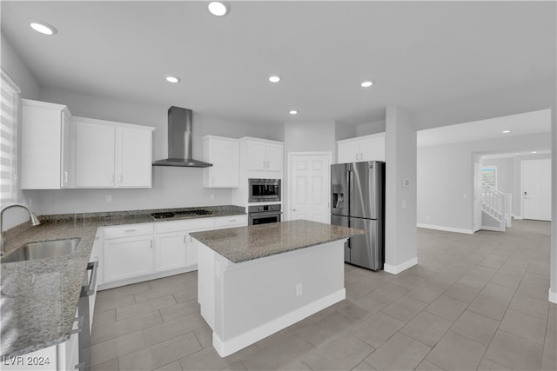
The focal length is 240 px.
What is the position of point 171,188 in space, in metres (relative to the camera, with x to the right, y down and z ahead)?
(-1.82, 0.06, 4.09)

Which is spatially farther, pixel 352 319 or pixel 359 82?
pixel 359 82

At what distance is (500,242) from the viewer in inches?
223

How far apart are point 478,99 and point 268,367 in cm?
417

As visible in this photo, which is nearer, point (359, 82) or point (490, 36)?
point (490, 36)

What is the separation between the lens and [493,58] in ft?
7.80

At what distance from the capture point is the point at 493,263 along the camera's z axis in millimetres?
4211

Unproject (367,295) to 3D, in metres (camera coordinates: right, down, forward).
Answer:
(1.12, 1.39, 3.01)

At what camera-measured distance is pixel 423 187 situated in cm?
765

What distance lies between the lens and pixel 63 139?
104 inches

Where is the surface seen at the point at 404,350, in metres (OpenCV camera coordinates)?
(1.06, 1.40, 2.03)

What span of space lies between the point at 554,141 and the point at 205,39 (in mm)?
3970

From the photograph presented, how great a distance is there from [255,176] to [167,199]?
61.1 inches

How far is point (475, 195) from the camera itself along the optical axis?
22.4 ft

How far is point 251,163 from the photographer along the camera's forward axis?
4.39 m

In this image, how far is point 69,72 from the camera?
269 centimetres

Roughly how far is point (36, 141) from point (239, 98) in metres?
2.35

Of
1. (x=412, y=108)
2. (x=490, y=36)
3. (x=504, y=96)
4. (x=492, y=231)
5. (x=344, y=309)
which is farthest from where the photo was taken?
(x=492, y=231)

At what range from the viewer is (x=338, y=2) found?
1.65m

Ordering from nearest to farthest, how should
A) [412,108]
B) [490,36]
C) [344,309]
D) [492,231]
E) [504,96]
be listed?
[490,36] < [344,309] < [504,96] < [412,108] < [492,231]

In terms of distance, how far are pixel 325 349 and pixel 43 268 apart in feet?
6.94

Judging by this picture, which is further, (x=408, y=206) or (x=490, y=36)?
(x=408, y=206)

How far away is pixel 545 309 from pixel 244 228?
3470 millimetres
